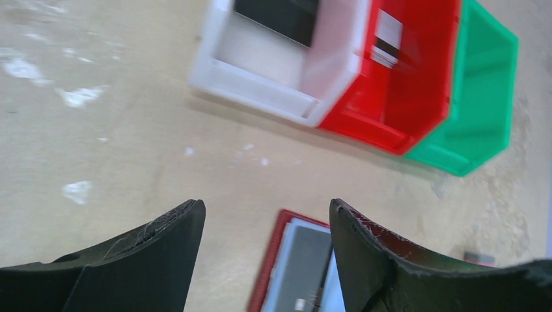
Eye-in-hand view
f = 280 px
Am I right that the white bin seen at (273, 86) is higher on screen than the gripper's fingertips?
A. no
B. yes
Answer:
B.
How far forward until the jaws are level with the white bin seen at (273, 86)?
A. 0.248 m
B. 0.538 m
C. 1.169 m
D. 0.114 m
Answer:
D.
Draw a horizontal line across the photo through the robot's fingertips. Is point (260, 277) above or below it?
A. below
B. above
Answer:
A.
